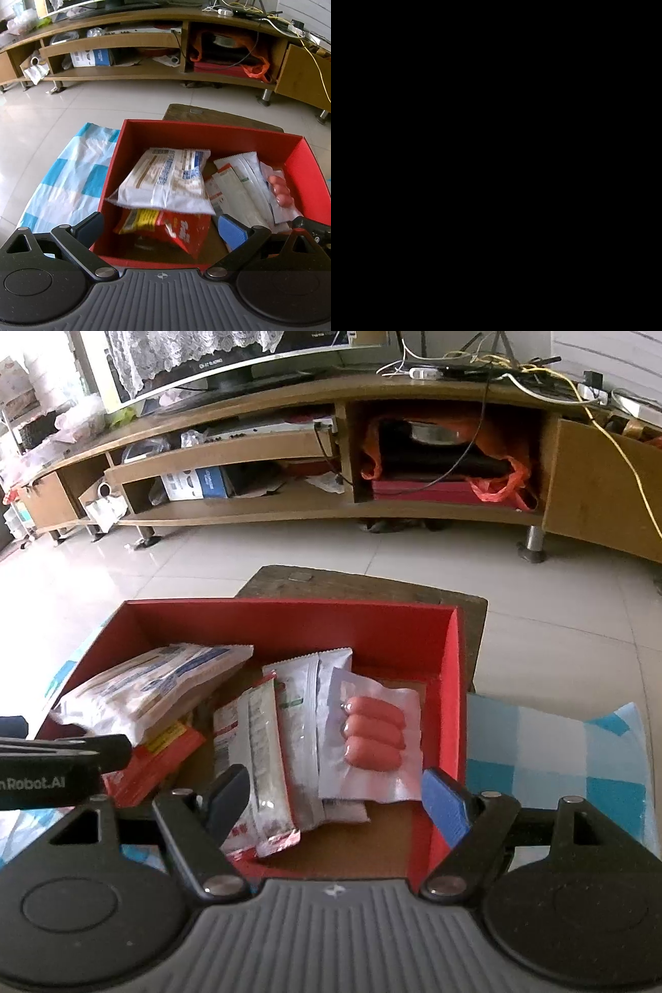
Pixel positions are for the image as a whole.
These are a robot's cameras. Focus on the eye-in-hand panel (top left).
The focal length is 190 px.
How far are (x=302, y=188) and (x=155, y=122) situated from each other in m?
0.236

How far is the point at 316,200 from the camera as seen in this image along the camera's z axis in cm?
19.4

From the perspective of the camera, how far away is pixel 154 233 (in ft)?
0.563

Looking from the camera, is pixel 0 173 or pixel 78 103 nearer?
pixel 0 173

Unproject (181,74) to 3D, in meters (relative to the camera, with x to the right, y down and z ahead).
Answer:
(0.067, -0.366, 0.703)

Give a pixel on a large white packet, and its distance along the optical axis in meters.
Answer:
[165,178], 0.187 meters

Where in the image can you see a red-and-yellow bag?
(168, 229)

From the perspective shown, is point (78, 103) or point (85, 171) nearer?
point (85, 171)

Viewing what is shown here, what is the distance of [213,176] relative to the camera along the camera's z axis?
0.253 m

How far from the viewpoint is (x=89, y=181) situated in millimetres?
257

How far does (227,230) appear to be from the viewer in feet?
0.374

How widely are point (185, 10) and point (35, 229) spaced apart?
82.5 centimetres

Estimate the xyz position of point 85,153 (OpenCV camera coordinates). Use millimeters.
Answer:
(-131, -21, 292)

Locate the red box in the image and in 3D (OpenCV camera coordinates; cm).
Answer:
[315, 176], at (20.9, 1.3, 20.2)

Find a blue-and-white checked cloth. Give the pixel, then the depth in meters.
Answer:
[73,178], 0.260 meters

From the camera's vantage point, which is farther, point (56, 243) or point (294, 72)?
point (294, 72)

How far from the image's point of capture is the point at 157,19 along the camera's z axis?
538 mm

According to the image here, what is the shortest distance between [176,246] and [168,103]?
2.225 feet

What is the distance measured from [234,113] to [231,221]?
72.0cm

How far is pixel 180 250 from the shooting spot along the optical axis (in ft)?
0.622

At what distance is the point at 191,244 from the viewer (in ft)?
0.533
